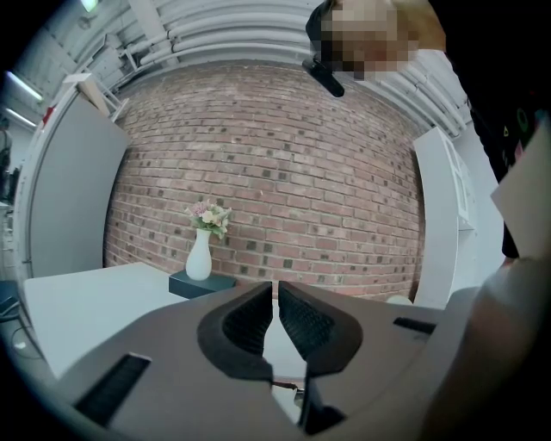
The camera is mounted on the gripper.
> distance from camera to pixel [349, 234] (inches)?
25.2 inches.
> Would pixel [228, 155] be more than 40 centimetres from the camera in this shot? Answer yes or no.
Yes.
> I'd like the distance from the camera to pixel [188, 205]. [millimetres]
Roughly 597 millimetres from the viewpoint.
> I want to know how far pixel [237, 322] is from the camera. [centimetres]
That's 5.8 centimetres.
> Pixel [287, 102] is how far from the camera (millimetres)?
Maybe 710 millimetres.
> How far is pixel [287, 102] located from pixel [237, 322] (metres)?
I'd say 1.078 metres.
